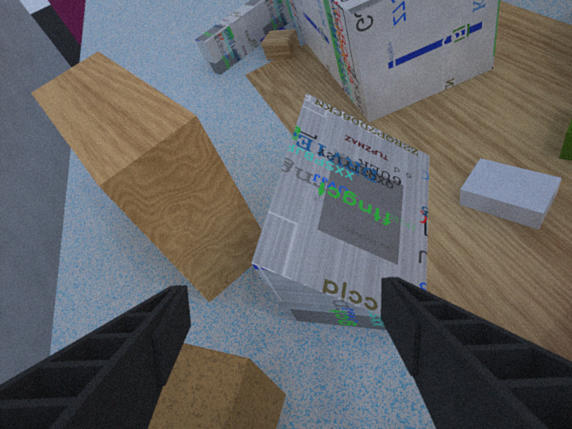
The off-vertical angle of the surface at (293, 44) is 0°.
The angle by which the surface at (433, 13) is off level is 90°.
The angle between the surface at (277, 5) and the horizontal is 90°.
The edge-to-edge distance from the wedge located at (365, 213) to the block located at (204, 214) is 27 mm.
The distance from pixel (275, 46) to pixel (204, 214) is 290 mm.
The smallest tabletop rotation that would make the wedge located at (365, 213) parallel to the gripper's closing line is 74°.
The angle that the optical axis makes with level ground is 47°.
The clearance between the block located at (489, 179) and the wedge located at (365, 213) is 20 mm.
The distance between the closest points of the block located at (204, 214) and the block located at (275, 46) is 175 mm.
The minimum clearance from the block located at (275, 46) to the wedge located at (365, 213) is 186 mm.
